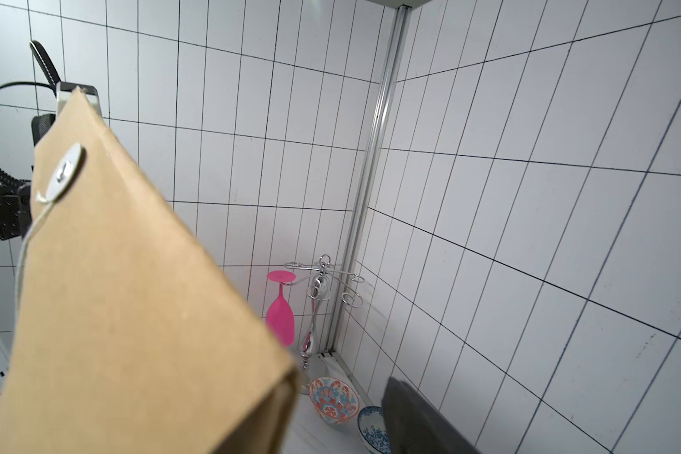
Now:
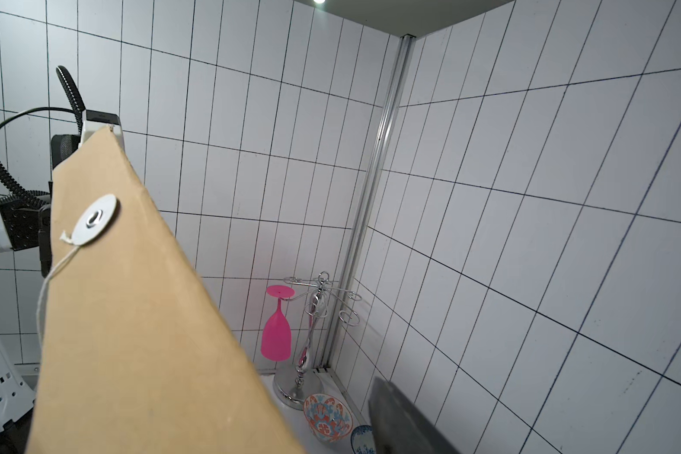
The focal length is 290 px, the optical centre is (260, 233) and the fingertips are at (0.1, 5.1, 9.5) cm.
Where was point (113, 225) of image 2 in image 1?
[80, 173]
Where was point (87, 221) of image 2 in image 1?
[57, 176]
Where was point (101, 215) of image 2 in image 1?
[69, 166]
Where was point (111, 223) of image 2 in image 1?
[78, 171]
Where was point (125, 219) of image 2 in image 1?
[90, 162]
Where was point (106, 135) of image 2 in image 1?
[77, 98]
